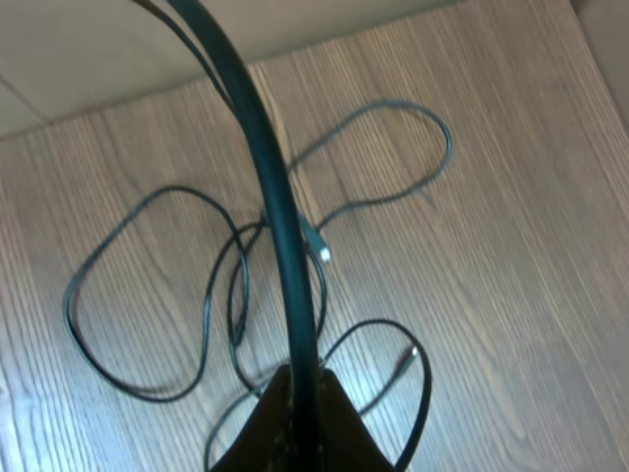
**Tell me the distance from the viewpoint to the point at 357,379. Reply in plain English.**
The camera is 43.2 centimeters from the point at 357,379.

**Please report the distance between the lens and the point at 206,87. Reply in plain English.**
Roughly 45.1 centimeters from the viewpoint.

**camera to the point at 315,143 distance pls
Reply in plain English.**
Around 45.7 centimeters.

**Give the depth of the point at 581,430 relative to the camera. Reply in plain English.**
Somewhere near 45.3 centimeters.

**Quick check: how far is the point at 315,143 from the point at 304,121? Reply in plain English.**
Somewhere around 2.7 centimeters.

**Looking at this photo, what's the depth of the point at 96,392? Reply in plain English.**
Depth: 40.4 centimeters.

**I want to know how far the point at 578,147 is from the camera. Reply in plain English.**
49.4 centimeters or so.

